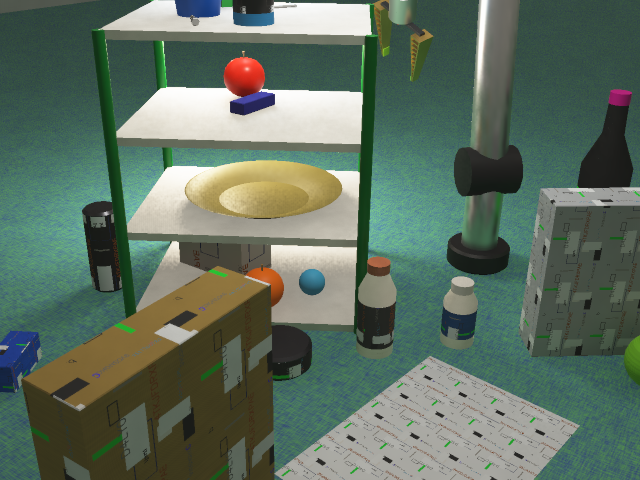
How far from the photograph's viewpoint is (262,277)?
1.033m

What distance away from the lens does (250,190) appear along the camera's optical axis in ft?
3.647

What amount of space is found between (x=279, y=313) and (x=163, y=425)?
1.724ft

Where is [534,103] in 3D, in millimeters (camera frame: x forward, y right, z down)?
(2170, 641, -408)

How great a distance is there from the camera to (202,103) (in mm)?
1074

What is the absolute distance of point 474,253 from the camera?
1180 millimetres

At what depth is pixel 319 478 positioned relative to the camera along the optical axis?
77.1 centimetres

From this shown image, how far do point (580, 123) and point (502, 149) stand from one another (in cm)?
97.9

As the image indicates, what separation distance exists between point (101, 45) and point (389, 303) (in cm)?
47.6

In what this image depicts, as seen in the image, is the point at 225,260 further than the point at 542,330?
Yes

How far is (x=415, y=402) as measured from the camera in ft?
2.912

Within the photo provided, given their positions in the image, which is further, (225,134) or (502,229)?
(502,229)

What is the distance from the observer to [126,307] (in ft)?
3.353

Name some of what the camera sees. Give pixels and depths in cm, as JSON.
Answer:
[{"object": "box", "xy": [18, 358], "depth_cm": 89.8}, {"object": "plate", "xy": [263, 189], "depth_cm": 111.6}]

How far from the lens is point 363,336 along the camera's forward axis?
96.2 cm

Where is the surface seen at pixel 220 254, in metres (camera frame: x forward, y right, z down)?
(1.128, -0.155, 0.023)

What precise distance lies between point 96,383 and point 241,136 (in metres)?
0.510

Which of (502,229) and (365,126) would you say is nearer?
(365,126)
